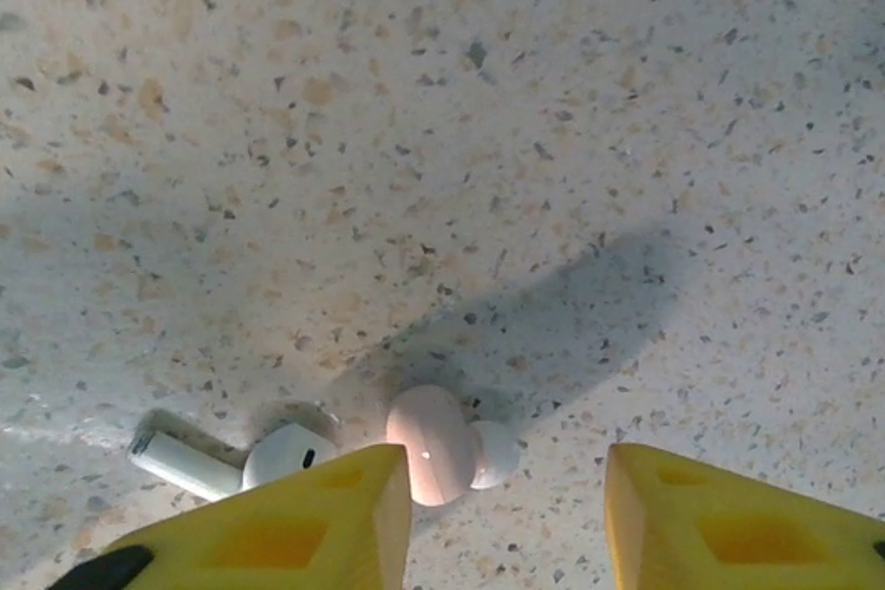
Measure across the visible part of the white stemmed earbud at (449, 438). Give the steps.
True span ≈ 2.0 cm
Edges: (426, 385), (472, 488)
Span in pixels = sqrt((472 - 426)^2 + (488 - 385)^2) = 113 px
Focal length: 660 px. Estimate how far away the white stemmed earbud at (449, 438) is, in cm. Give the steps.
Depth = focal length * true span / span in pixels = 660 * 2.0 / 113 = 11.7 cm
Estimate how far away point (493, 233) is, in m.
0.120
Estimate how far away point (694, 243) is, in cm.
13.4
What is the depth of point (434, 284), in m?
0.119
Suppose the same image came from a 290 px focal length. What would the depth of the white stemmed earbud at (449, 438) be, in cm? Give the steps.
Depth = focal length * true span / span in pixels = 290 * 2.0 / 113 = 5.1 cm
